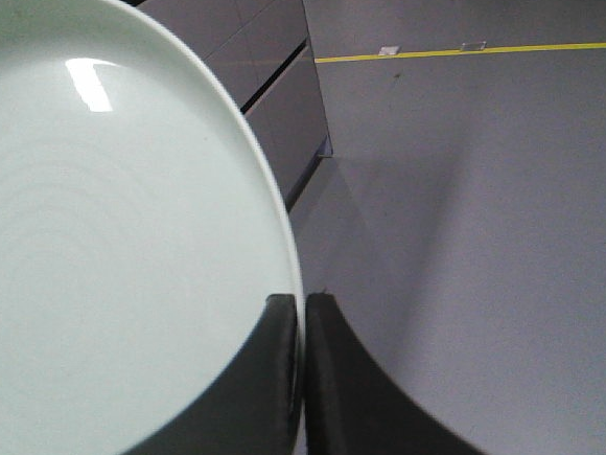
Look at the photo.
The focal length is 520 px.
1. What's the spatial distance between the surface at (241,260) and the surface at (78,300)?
0.052 meters
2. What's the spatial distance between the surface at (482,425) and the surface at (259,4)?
1.247 meters
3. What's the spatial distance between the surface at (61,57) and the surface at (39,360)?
0.093 meters
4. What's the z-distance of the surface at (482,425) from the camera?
1.129 meters
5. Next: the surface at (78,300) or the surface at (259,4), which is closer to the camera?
the surface at (78,300)
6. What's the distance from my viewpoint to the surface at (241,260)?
0.147 meters
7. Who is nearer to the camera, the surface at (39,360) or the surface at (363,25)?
the surface at (39,360)
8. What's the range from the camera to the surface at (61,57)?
0.160 meters
